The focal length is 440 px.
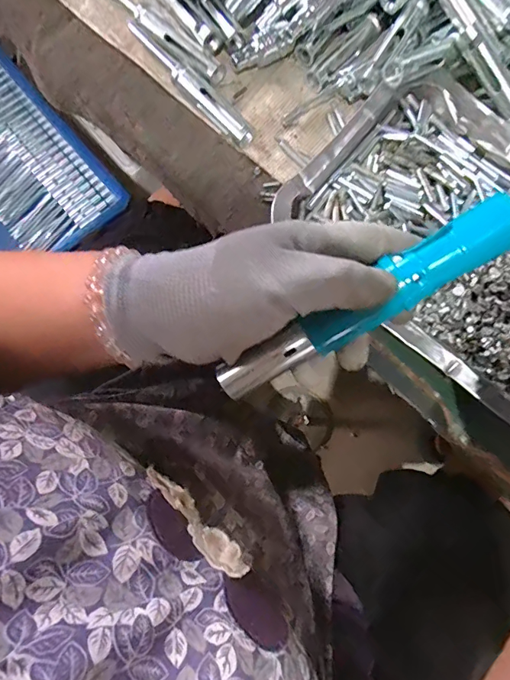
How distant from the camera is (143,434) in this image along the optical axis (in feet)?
1.222

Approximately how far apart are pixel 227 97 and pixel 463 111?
180 mm

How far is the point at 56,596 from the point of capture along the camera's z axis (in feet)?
0.574

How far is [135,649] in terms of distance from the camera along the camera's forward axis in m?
0.169

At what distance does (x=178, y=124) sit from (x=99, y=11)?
0.392ft

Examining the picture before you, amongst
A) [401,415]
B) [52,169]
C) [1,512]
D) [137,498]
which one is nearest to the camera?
[1,512]

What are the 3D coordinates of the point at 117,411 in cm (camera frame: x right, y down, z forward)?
(-11.9, 6.2, 37.9)

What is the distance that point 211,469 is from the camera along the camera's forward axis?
14.77 inches

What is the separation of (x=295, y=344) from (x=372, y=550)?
274 mm

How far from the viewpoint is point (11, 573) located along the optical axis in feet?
0.545

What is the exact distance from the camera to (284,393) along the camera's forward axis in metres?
0.869

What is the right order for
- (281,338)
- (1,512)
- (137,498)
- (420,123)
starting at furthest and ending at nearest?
1. (420,123)
2. (281,338)
3. (137,498)
4. (1,512)

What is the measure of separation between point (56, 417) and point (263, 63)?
30.5cm

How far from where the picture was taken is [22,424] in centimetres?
21.7

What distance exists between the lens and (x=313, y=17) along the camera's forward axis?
0.330m

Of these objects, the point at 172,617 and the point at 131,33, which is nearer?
the point at 172,617

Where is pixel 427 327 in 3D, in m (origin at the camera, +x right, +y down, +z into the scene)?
(0.119, -0.009, 0.302)

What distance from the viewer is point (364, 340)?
0.248 m

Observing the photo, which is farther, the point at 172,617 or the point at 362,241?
the point at 362,241

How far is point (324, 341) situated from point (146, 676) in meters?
0.171

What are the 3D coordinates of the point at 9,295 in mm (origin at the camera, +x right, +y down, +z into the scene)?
(-141, -26, 250)

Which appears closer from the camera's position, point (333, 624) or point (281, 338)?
point (281, 338)

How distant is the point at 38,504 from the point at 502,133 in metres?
0.381
